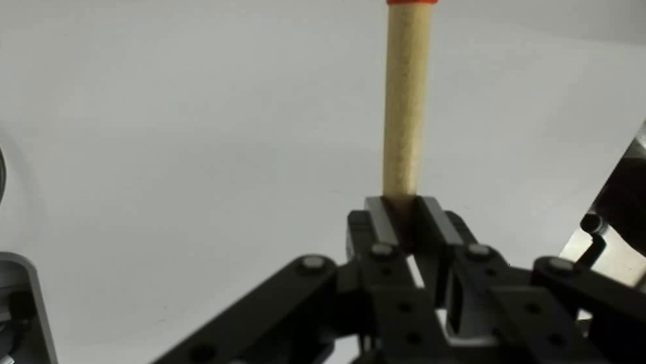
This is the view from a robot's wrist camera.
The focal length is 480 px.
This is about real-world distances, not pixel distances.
Measure how far the point at (63, 51) and the point at (226, 233) are from each other. Roughly is fine. Spell it out.
Sixteen centimetres

More than 16 centimetres between the camera and the point at (593, 97)? True or false?
True

Okay, the point at (497, 286) versus the pen at (405, 95): which one's closer to the camera?
The point at (497, 286)

Along the viewing direction, how far away is the point at (114, 156)? Roughly is fine. Spell it out.
Thirty centimetres

how far the pen at (405, 95) from the point at (643, 305)
Roughly is fine. Spell it out.
Eight centimetres

what's the real distance the point at (593, 97) to the point at (114, 156)
Roughly is fine. Spell it out.
Thirty-one centimetres

Estimate the true distance between the point at (479, 121) and the point at (497, 286). Roughly is fine. Spell it out.
Twenty-three centimetres

Is the camera more than 20 centimetres away from the point at (643, 305)? True or false?
False

